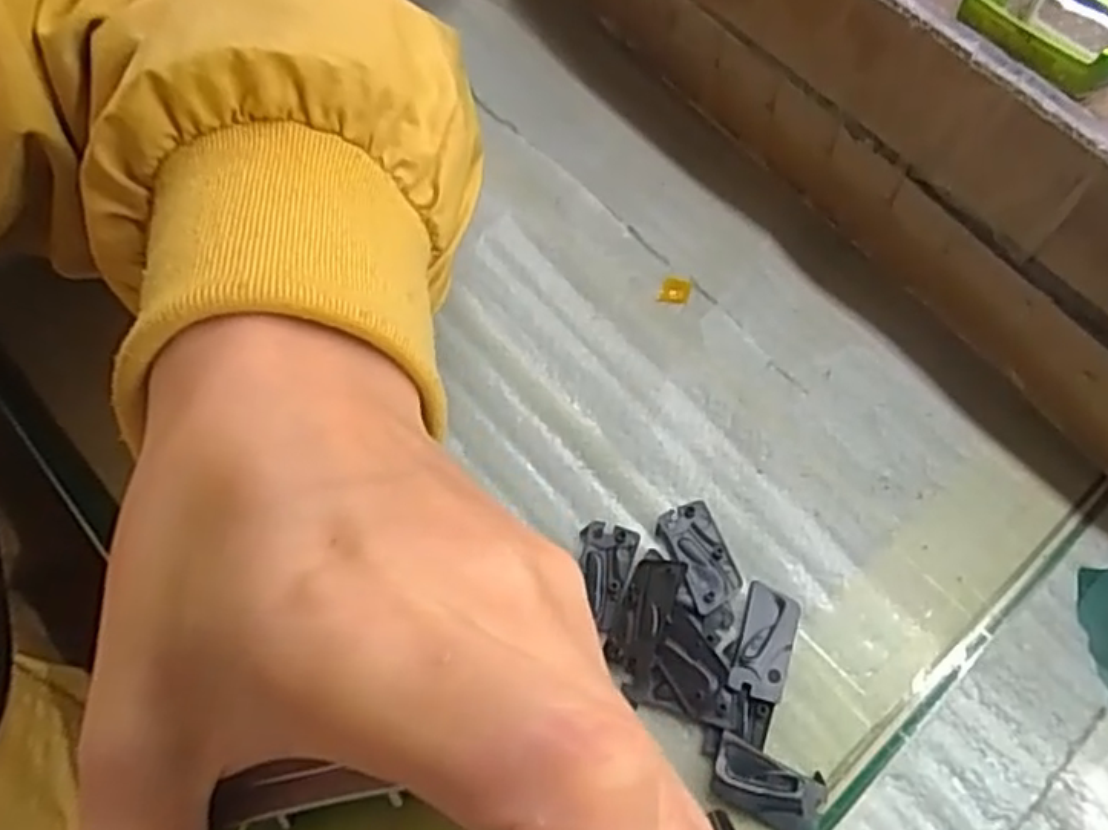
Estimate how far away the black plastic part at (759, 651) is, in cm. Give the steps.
Edges: (777, 591), (751, 697)
True size ~ 3.3 cm
Apparent size = sqrt((777 - 751)**2 + (697 - 591)**2) = 109 px
Focal length ~ 900 px
Depth = focal length * true size / apparent size = 900 * 3.3 / 109 = 27.2 cm
